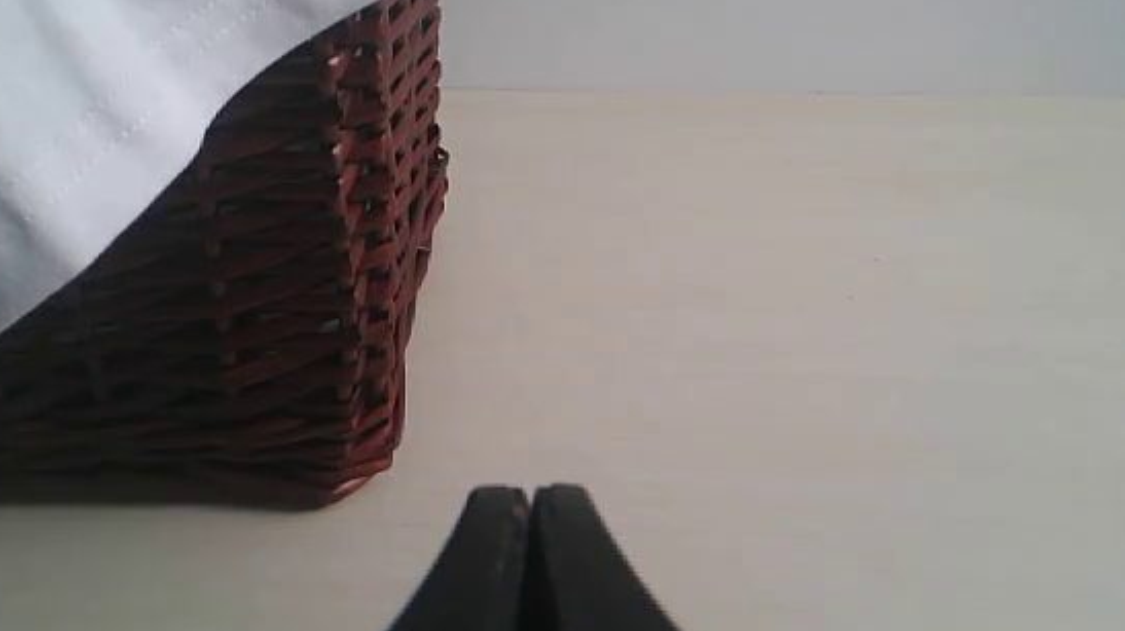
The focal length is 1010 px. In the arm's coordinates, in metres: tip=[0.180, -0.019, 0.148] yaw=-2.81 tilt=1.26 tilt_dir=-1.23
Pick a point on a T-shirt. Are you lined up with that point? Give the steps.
T-shirt: at (77, 9)
Spot straight below the gripper: below the picture
Error right in the picture ~ -0.086 m
Error up in the picture ~ 0.112 m
Picture right, in the arm's axes = (cos(yaw), sin(yaw)) = (cos(-2.81), sin(-2.81)) = (-0.946, -0.326)
Picture up, in the arm's axes = (-sin(yaw), cos(yaw)) = (0.326, -0.946)
Move = error right * picture right + error up * picture up = -0.086 * (-0.946, -0.326) + 0.112 * (0.326, -0.946) = (0.118, -0.078) m
New position = tip + move = (0.180, -0.019) + (0.118, -0.078) = (0.298, -0.097) m
Length of the move = sqrt(0.118**2 + (-0.078)**2) = 0.141 m
Lined up (within 0.02 m)? 0.141 >= 0.02, so no
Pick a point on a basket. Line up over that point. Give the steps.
Basket: at (262, 338)
Spot straight below the gripper: below the picture
Error right in the picture ~ -0.083 m
Error up in the picture ~ 0.164 m
Picture right, in the arm's axes = (cos(yaw), sin(yaw)) = (cos(-2.81), sin(-2.81)) = (-0.946, -0.326)
Picture up, in the arm's axes = (-sin(yaw), cos(yaw)) = (0.326, -0.946)
Move = error right * picture right + error up * picture up = -0.083 * (-0.946, -0.326) + 0.164 * (0.326, -0.946) = (0.132, -0.128) m
New position = tip + move = (0.180, -0.019) + (0.132, -0.128) = (0.312, -0.147) m
Length of the move = sqrt(0.132**2 + (-0.128)**2) = 0.184 m
Lined up to begin with (within 0.02 m)? 0.184 >= 0.02, so no
